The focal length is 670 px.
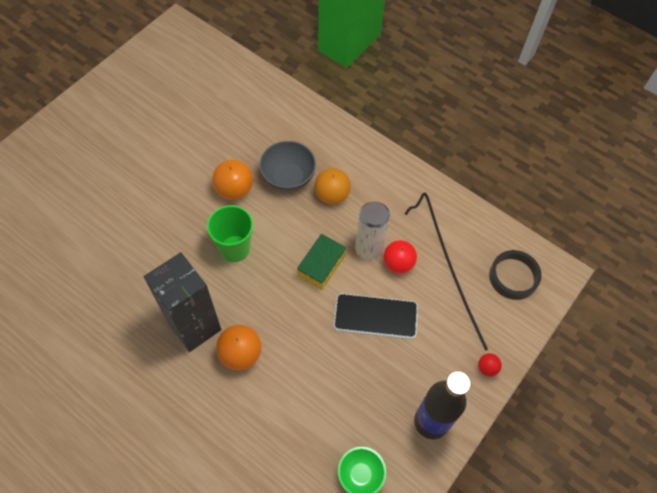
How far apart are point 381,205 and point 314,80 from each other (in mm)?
1412

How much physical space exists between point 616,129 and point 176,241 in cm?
177.1

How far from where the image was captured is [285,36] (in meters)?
2.560

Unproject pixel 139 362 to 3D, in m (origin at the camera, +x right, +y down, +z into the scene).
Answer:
(-0.327, 0.201, 1.167)

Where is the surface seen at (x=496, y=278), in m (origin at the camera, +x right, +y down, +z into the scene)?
(0.306, 0.058, 1.231)

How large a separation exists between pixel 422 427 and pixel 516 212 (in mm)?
1298

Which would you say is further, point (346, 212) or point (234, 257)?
point (346, 212)

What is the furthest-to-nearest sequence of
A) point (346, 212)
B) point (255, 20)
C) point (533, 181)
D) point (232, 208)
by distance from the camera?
point (255, 20) → point (533, 181) → point (346, 212) → point (232, 208)

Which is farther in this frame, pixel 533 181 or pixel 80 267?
pixel 533 181

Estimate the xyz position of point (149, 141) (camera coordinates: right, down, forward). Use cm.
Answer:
(-36.5, -21.4, 138.0)

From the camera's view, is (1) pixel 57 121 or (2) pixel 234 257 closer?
(2) pixel 234 257

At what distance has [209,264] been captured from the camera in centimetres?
125.6

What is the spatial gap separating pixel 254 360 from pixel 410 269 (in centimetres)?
32.6

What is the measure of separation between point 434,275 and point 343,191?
0.231m

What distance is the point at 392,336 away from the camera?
1.194m

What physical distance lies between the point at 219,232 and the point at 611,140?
1.680 metres

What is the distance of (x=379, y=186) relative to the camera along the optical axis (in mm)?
1344

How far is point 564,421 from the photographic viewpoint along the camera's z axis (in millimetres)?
1914

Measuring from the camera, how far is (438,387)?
99.1 centimetres

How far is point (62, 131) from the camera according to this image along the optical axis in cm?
138.6

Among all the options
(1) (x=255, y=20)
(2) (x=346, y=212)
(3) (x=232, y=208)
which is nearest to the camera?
(3) (x=232, y=208)

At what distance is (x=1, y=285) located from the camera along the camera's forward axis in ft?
4.025

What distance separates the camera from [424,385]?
1160 millimetres
